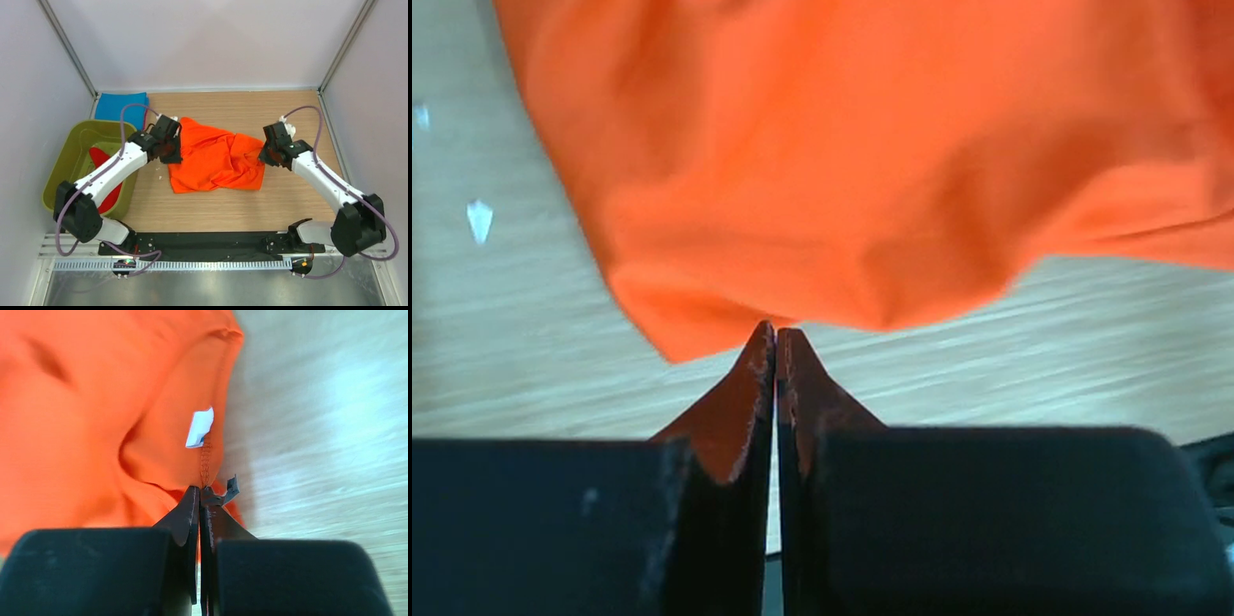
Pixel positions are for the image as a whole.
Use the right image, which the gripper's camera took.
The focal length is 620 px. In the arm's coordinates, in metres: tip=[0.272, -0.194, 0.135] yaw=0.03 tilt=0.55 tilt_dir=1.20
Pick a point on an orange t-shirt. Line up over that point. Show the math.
Orange t-shirt: pixel (886, 101)
Spot straight below the gripper: (717, 210)
Offset right in the image ≈ 0.074 m
Offset up in the image ≈ 0.040 m
Image right, in the arm's axes = (cos(yaw), sin(yaw)) = (cos(0.03), sin(0.03)) = (1.000, 0.030)
Image up, in the arm's axes = (-sin(yaw), cos(yaw)) = (-0.030, 1.000)
Move = offset right × image right + offset up × image up = 0.074 × (1.000, 0.030) + 0.040 × (-0.030, 1.000) = (0.073, 0.042) m
Target = tip + move = (0.272, -0.194) + (0.073, 0.042) = (0.345, -0.152) m
Length of the move = √(0.073² + 0.042²) = 0.084 m
Lined up before the move (within 0.02 m)? 0.084 ≥ 0.02, so no
